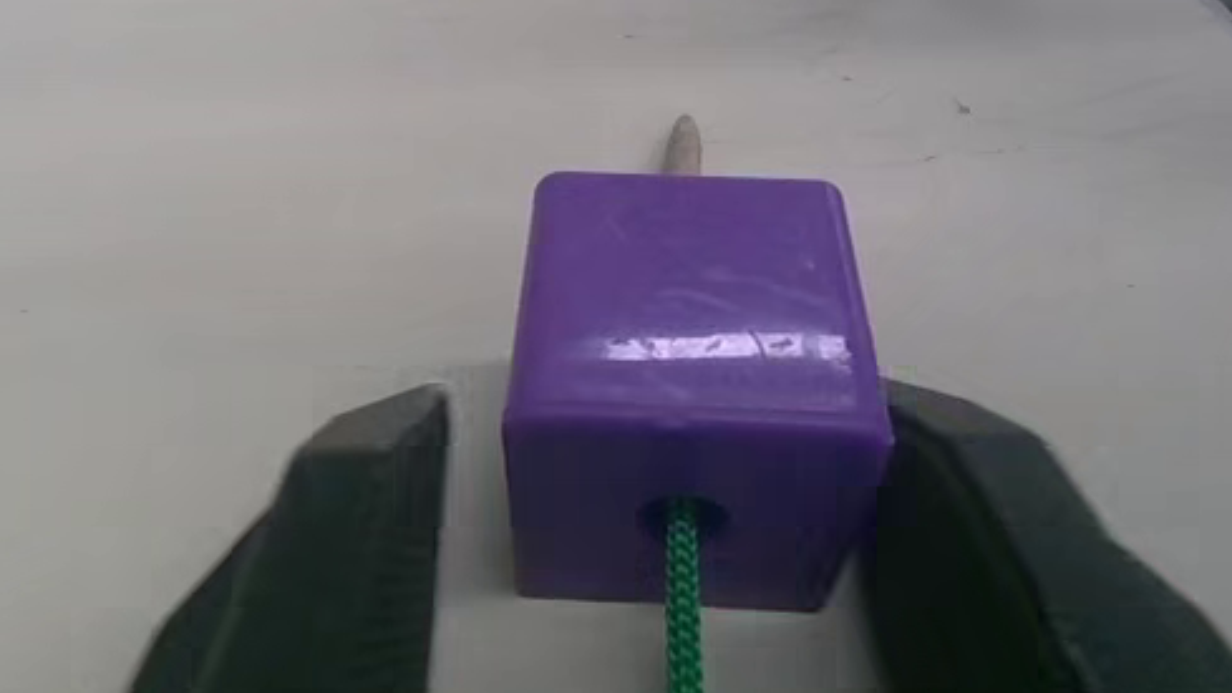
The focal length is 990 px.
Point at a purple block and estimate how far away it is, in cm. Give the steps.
Position in the image: (691, 336)
Edges: (511, 385), (883, 398)
Size in pixels = √((883 - 511)² + (398 - 385)²) = 372 px
Actual size ≈ 2.9 cm
Distance = focal length · actual size / size in pixels = 990 · 2.9 / 372 = 7.7 cm
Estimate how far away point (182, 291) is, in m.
0.120
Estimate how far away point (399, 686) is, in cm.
7.8
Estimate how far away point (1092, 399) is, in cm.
10.7
